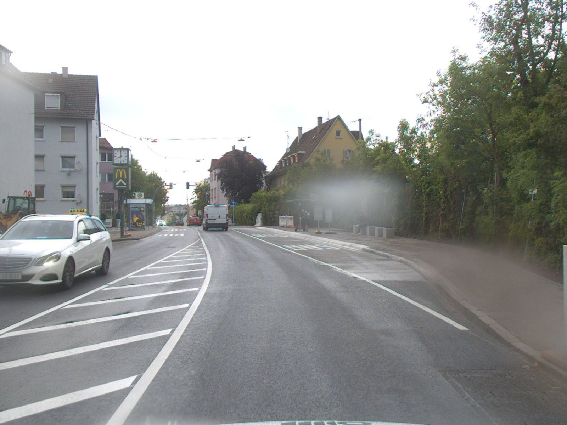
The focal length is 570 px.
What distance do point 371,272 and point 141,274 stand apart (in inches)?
230

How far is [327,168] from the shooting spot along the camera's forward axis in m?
58.3

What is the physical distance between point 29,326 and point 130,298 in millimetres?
2695

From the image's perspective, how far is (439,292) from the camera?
11.0 metres

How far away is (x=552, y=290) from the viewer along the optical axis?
969 centimetres

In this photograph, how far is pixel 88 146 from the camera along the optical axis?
5400 cm

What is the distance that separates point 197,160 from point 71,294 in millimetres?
50809

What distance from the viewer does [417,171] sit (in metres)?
30.2

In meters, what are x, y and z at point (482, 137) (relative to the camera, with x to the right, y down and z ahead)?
(7.80, -2.80, 22.28)

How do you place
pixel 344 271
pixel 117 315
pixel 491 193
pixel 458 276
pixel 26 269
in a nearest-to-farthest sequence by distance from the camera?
pixel 117 315
pixel 26 269
pixel 458 276
pixel 344 271
pixel 491 193

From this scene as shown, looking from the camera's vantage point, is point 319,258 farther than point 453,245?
No

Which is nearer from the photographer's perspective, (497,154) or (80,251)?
(80,251)

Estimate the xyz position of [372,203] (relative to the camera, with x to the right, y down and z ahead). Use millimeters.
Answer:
(6162, -608, 39617)

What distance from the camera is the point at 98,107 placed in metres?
61.5

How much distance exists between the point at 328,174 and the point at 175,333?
5154 cm

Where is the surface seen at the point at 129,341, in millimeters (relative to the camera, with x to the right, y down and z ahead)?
(-1843, 1472, 6920)

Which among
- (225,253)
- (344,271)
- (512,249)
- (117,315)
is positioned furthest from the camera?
(225,253)

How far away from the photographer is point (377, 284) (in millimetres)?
12190

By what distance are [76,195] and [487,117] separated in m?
41.6

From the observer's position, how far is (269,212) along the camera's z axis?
220 feet

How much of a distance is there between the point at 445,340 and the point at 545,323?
4.26ft

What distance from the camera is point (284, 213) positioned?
212ft

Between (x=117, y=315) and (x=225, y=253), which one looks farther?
(x=225, y=253)
